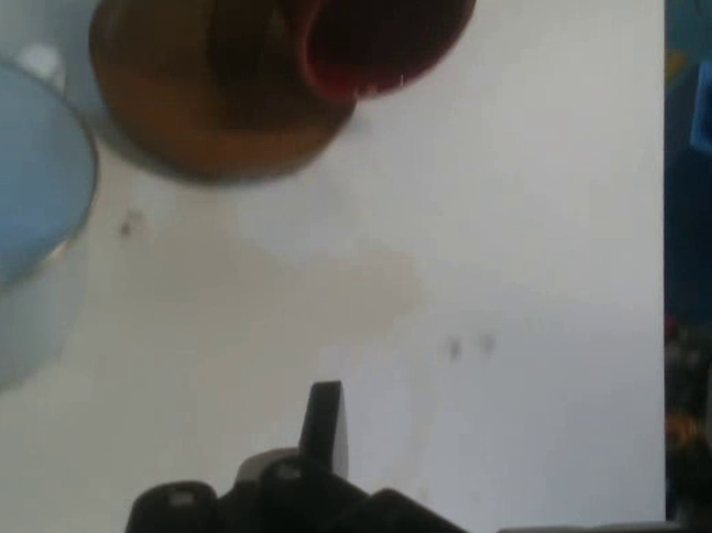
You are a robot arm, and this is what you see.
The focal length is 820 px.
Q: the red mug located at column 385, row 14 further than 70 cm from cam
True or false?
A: False
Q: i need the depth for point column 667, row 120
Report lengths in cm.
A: 92.3
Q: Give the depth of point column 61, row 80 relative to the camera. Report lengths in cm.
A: 37.0
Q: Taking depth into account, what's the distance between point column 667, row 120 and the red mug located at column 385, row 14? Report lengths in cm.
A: 58.4
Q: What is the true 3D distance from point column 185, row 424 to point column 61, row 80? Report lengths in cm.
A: 16.4
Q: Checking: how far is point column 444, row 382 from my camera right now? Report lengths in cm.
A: 42.9
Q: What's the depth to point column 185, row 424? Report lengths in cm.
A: 37.8
